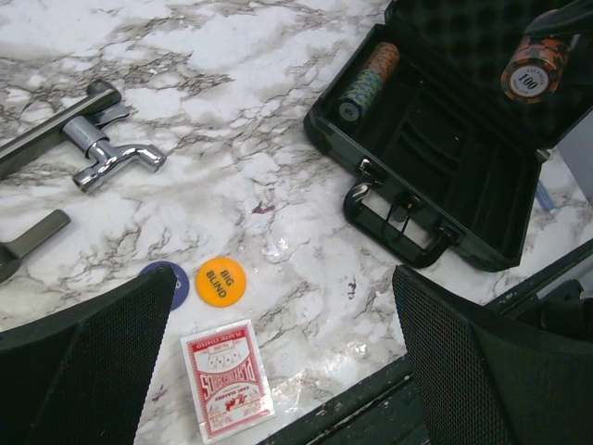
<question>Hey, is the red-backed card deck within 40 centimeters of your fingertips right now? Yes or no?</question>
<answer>yes</answer>
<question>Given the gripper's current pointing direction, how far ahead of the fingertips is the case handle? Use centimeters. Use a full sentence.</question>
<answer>The forward distance from the fingertips along the tool axis to the case handle is 20.0 centimeters.</answer>
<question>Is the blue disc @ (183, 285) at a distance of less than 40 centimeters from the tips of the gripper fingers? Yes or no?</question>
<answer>yes</answer>
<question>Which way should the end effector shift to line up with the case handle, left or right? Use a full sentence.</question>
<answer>The side of the gripper that the case handle is on is the right.</answer>
